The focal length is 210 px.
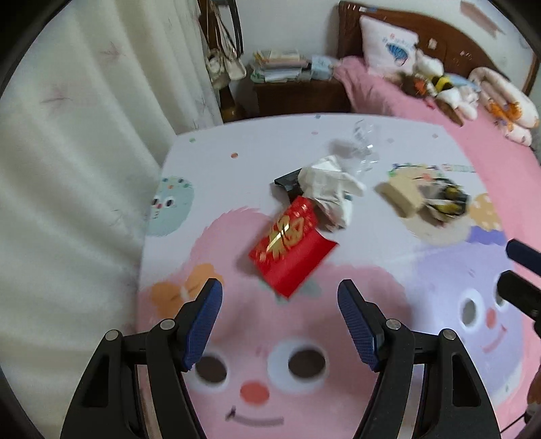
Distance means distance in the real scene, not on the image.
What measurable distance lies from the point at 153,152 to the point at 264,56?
37.39 inches

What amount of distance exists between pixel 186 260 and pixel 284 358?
0.662 ft

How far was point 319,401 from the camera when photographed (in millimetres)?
197

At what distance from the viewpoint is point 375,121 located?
41.1 cm

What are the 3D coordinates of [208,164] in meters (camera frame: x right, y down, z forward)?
(-0.140, -0.132, 0.383)

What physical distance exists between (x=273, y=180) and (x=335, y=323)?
0.243 meters

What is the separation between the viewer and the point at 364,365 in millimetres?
212

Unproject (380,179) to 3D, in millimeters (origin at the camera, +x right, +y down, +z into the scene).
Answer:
(181, -92, 332)

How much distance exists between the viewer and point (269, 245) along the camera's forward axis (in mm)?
261

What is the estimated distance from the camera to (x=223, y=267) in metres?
0.288

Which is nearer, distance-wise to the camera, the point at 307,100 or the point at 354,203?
the point at 354,203

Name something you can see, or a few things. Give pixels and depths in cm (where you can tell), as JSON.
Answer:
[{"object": "dark crumpled wrapper", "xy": [448, 201], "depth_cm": 25.3}, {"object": "cartoon-printed table", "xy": [236, 142], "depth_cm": 40.5}, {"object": "cream curtain", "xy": [67, 169]}, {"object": "beige cardboard box", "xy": [400, 196], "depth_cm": 29.3}, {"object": "pink bed", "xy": [473, 134]}, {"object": "wooden nightstand", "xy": [298, 94], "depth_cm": 94.8}]

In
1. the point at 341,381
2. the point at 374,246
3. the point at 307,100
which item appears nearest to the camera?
the point at 341,381

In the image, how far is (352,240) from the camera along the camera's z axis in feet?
0.948

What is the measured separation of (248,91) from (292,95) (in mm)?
376

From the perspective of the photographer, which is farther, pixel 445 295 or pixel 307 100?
pixel 307 100

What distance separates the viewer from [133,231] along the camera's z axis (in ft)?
1.095

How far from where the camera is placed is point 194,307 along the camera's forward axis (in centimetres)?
9.3
